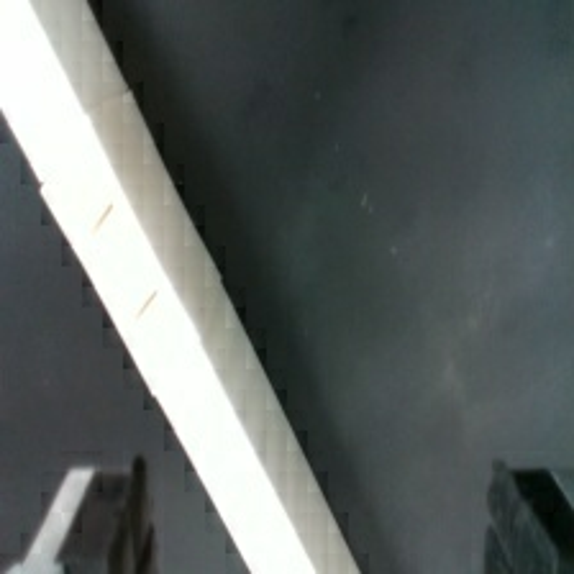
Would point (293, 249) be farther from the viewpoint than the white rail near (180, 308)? Yes
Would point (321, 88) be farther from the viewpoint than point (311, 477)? No
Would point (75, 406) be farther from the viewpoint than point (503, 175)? Yes
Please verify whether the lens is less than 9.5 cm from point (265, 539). No
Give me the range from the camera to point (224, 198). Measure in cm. 15.3
